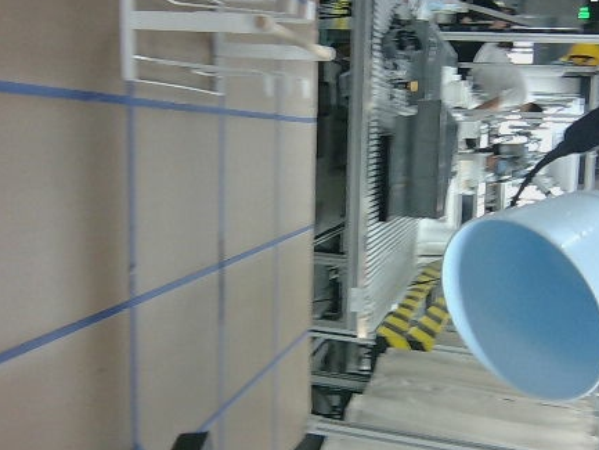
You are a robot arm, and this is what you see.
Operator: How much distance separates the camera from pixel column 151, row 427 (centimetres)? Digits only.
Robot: 65.8
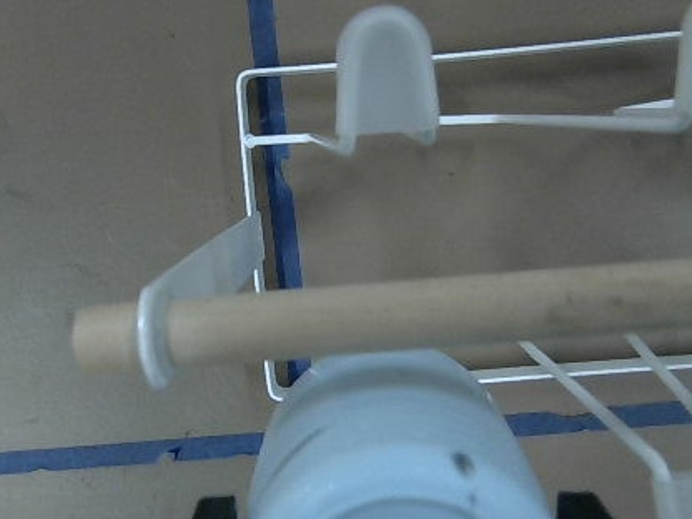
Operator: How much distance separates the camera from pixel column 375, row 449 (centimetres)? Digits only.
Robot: 13.1
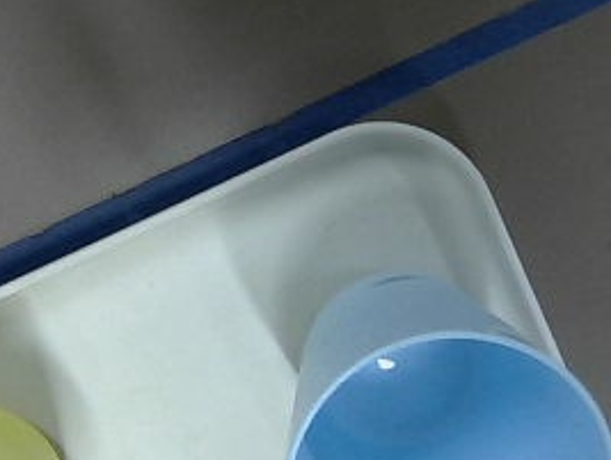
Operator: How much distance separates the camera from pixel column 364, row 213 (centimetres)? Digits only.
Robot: 31.4
